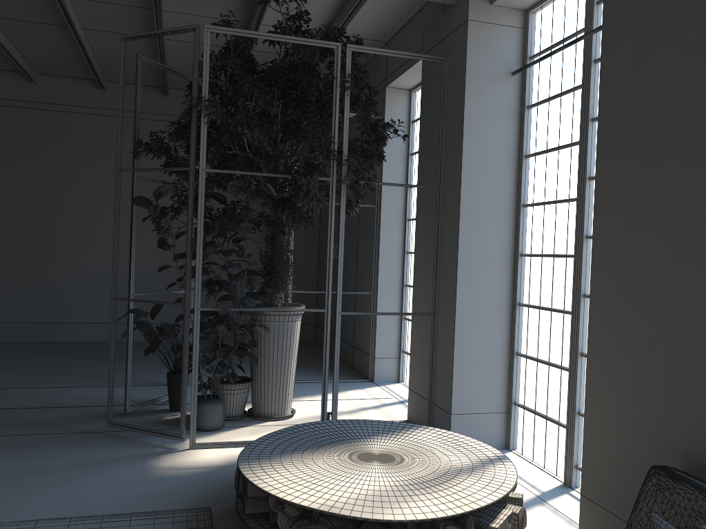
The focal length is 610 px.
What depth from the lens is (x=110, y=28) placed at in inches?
301

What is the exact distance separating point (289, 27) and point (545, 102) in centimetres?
231

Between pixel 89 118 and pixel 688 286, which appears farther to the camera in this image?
pixel 89 118

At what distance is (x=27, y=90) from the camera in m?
9.79

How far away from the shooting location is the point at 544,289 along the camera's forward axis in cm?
488

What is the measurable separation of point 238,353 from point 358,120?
8.40 feet

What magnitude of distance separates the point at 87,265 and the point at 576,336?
8281mm

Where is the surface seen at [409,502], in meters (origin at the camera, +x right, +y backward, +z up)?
(0.29, -3.13, -1.22)

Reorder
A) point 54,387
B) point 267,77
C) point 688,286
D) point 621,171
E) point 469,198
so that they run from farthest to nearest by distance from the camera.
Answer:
point 54,387 → point 267,77 → point 469,198 → point 621,171 → point 688,286

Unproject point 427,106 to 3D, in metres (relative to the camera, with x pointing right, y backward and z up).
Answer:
(0.72, -5.85, 1.52)

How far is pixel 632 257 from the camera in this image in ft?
10.3

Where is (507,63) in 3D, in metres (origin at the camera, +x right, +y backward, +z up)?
(1.31, -5.19, 1.71)

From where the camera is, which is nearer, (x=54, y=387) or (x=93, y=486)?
(x=93, y=486)

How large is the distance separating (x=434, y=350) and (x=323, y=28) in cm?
421

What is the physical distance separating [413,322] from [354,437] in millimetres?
2022

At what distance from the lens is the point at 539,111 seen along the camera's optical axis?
503cm

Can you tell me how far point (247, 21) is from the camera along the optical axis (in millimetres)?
7223

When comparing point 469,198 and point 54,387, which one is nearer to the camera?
point 469,198

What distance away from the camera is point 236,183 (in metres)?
4.84

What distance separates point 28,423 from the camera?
5440 mm

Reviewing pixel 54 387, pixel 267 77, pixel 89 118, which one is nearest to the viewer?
pixel 267 77

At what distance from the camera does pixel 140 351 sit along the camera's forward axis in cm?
941

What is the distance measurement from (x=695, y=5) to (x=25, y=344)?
9882 mm
